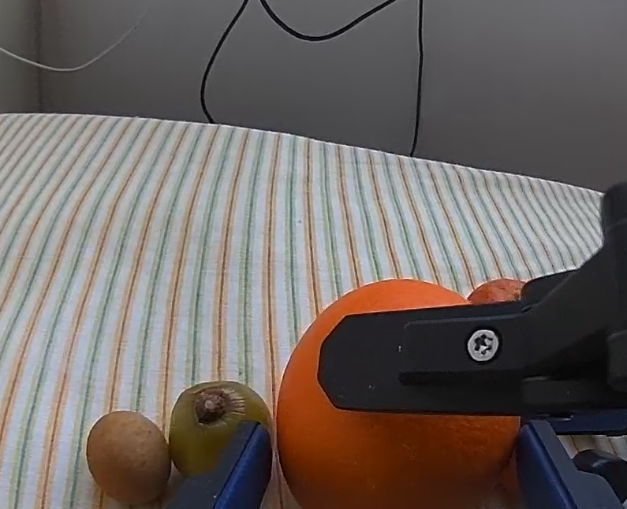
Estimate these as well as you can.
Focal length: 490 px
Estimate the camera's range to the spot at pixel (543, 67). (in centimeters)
45.9
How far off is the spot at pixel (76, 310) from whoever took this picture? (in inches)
6.7
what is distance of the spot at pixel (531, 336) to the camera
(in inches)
2.4
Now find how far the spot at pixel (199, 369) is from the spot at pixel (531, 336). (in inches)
4.9
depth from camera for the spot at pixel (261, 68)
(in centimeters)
45.9
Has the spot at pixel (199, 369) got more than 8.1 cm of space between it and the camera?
Yes
